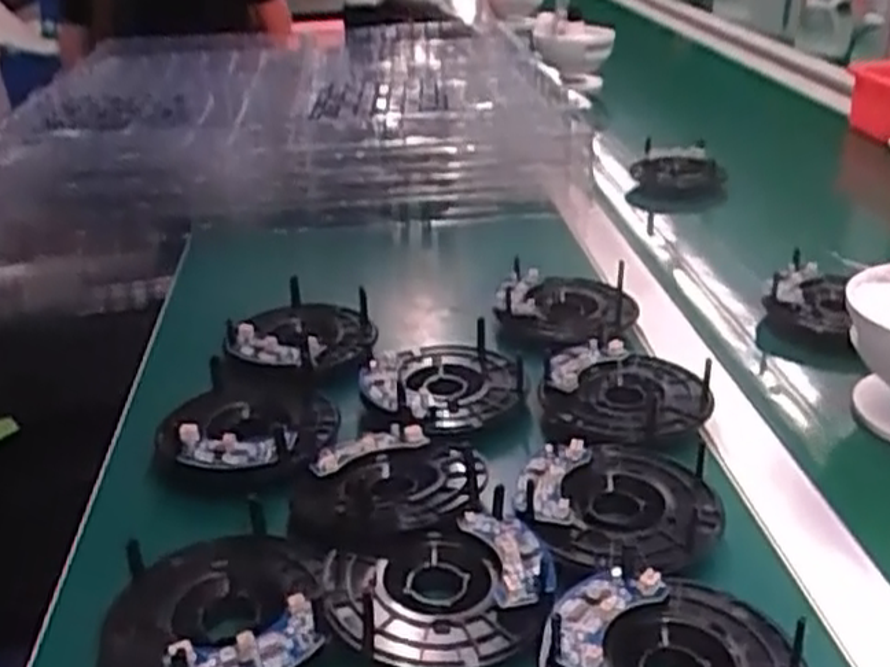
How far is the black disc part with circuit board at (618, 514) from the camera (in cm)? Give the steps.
Opposite edges: (512, 505), (722, 505)
Real size ~ 10.4 cm
Size in pixels = 722 - 512 = 210 px
Focal length ~ 940 px
Depth = focal length * real size / size in pixels = 940 * 10.4 / 210 = 46.6 cm
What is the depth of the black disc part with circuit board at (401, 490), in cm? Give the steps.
Opposite edges: (287, 528), (488, 471)
Real size ~ 10.5 cm
Size in pixels = sqrt((488 - 287)**2 + (528 - 471)**2) = 209 px
Depth = focal length * real size / size in pixels = 940 * 10.5 / 209 = 47.2 cm
